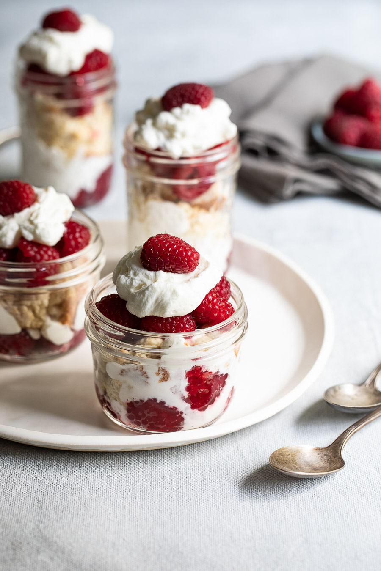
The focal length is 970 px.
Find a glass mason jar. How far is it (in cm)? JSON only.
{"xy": [164, 369], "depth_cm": 42.5}
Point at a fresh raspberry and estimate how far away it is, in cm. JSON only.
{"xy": [169, 254], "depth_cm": 43.1}
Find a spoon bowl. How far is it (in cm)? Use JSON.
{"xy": [306, 461], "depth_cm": 43.7}
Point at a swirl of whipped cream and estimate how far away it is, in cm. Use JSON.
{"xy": [163, 287], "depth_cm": 42.4}
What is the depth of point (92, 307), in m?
0.449
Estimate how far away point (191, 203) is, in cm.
55.3
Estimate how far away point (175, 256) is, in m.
0.430
